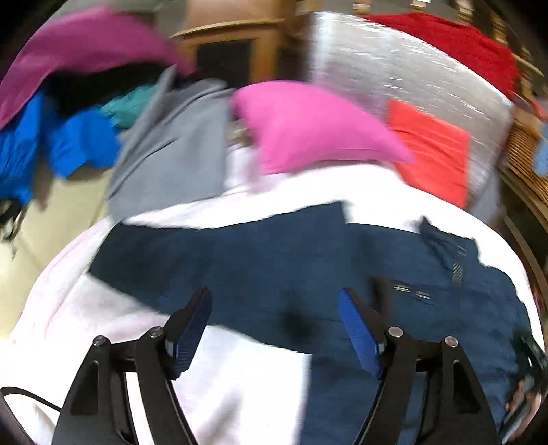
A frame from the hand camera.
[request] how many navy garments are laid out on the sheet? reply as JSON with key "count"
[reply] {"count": 1}
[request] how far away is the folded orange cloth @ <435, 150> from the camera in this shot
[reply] About 56.7 centimeters
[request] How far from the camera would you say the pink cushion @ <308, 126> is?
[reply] About 31.4 centimeters
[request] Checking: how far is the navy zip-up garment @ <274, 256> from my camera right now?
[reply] About 20.9 centimeters
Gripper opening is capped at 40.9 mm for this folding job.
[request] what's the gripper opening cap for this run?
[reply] 40.9 mm
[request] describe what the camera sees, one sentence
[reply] A dark navy garment is spread out on a white sheet in front of the black gripper, with a pink cushion and various colourful fabrics behind it.
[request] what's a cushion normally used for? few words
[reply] resting or leaning on comfortably
